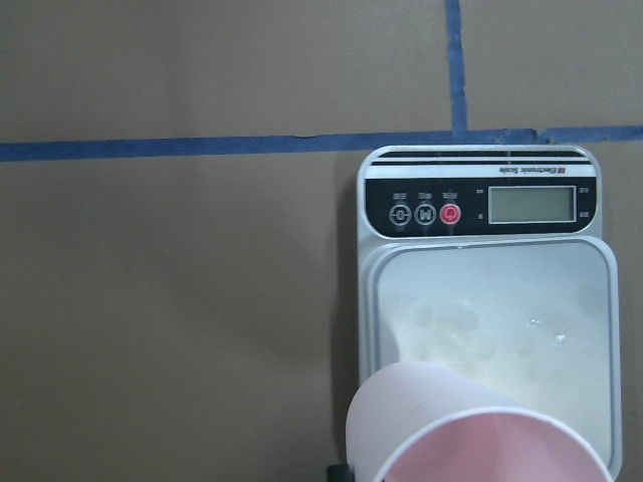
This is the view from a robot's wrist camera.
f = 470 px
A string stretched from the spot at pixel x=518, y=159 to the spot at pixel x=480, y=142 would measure 1.1 in.
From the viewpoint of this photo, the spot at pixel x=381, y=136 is 11.0 in away.
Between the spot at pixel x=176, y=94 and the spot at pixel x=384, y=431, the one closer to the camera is the spot at pixel x=384, y=431.
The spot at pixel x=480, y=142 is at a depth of 11.4 in.
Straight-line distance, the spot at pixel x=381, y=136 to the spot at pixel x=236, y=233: 4.1 in.
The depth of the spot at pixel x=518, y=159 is 10.6 in.
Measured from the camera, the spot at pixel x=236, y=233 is 10.7 in away.
